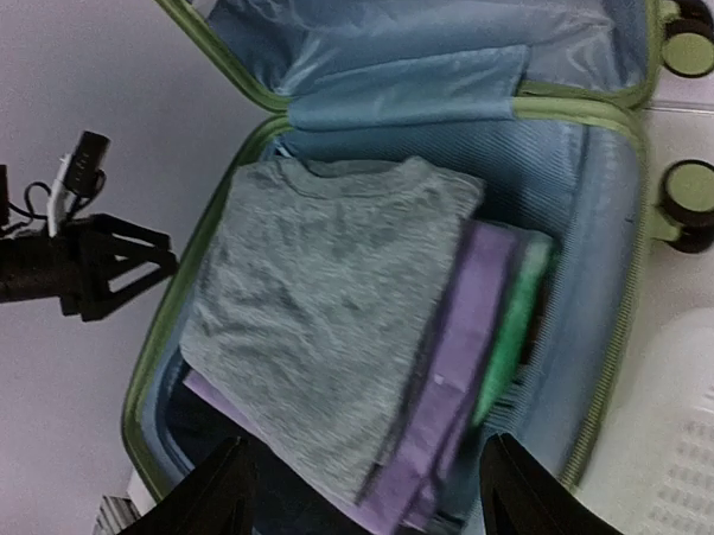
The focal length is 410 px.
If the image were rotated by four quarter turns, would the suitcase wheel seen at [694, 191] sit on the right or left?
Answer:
right
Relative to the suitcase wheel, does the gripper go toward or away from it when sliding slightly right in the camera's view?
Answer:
toward
